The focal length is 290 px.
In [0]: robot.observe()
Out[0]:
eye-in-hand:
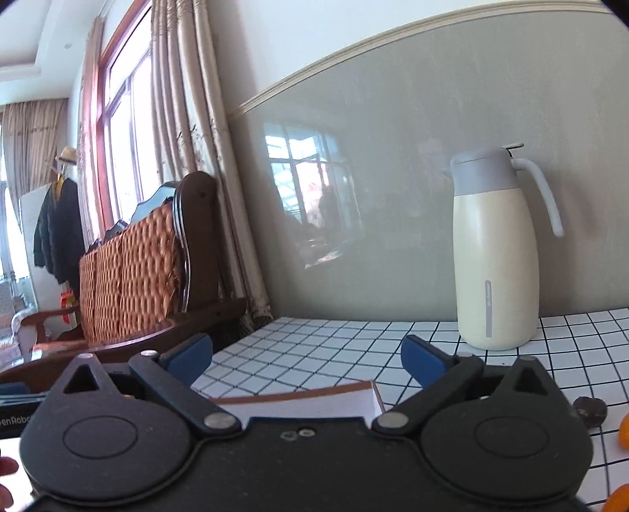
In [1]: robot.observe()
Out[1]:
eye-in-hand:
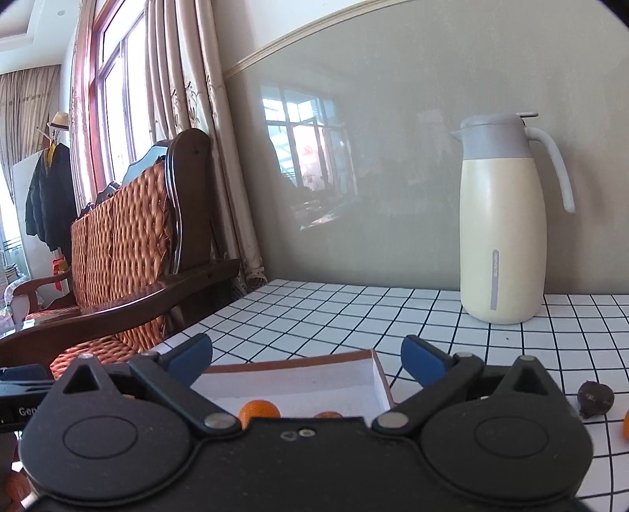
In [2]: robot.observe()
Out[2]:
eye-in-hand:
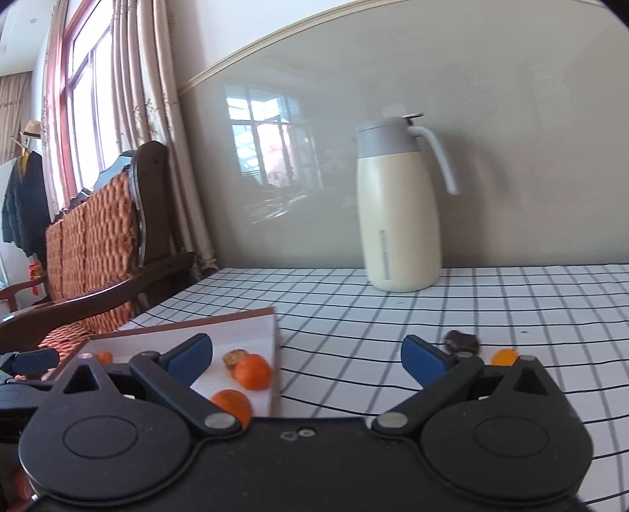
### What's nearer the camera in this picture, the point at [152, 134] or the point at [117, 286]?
In the comparison between the point at [152, 134] and the point at [117, 286], the closer to the camera is the point at [117, 286].

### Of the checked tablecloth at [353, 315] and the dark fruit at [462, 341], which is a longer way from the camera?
Of the checked tablecloth at [353, 315] and the dark fruit at [462, 341], the more remote from the camera is the checked tablecloth.

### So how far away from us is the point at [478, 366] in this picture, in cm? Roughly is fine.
In this image, the depth of the point at [478, 366] is roughly 7 centimeters.

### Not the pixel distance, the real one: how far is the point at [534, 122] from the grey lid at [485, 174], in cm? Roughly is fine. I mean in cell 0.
The straight-line distance between the point at [534, 122] and the grey lid at [485, 174] is 20 centimeters.

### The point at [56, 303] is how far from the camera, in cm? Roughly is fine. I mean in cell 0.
From the lens, the point at [56, 303] is about 176 centimeters away.

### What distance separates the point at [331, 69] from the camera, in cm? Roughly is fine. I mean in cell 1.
From the lens, the point at [331, 69] is about 49 centimeters away.

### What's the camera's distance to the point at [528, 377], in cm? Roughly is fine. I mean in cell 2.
The distance between the lens and the point at [528, 377] is 7 centimeters.

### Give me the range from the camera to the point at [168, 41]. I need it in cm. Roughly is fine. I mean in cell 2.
The depth of the point at [168, 41] is 62 centimeters.

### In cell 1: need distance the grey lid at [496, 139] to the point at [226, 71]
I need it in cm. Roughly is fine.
The real-world distance between the grey lid at [496, 139] and the point at [226, 71] is approximately 67 centimeters.

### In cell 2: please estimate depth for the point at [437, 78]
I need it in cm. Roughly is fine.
Relative to the camera, the point at [437, 78] sits at a depth of 42 centimeters.

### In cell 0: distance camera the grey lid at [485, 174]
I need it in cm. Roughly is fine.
The grey lid at [485, 174] has a depth from the camera of 31 centimeters.

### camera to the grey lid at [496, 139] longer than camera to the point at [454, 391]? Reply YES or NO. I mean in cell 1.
YES

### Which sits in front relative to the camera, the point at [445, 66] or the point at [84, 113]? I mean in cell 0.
Of the point at [445, 66] and the point at [84, 113], the camera is closer to the point at [445, 66].

